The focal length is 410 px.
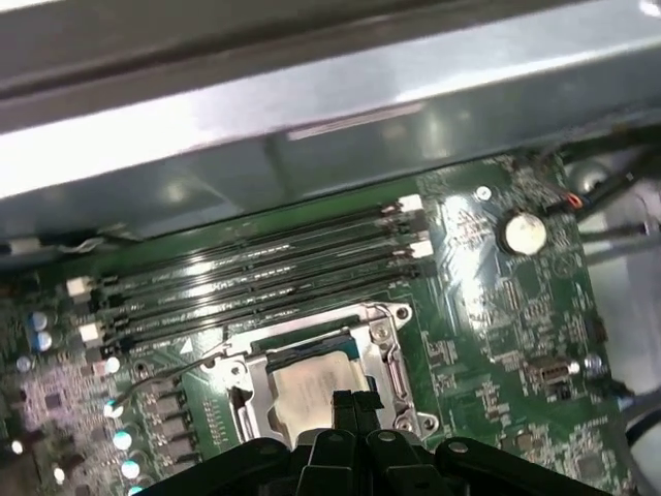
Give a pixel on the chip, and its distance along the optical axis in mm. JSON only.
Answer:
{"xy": [305, 388], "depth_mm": 187}

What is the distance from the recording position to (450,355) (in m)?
0.20

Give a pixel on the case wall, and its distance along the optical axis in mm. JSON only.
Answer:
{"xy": [311, 103], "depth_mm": 78}

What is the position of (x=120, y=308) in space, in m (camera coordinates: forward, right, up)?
(0.185, -0.094, -0.025)

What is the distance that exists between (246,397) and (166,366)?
40 millimetres

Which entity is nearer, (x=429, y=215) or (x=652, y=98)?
(x=652, y=98)

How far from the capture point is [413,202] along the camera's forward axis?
0.18 metres

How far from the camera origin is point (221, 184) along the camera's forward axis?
119 millimetres

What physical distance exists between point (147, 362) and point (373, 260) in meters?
0.12

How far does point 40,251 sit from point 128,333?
5.1 cm

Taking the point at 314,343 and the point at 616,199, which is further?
the point at 616,199

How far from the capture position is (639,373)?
21.8 cm

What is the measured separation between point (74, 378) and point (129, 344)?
0.03 metres

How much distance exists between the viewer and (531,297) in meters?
0.20

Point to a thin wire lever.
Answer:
(170, 375)

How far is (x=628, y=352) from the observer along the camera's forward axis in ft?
0.71

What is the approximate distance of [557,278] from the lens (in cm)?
20.1

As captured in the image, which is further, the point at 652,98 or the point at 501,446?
the point at 501,446

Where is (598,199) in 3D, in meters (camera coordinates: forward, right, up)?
(0.209, 0.139, 0.027)

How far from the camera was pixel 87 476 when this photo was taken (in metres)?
0.19
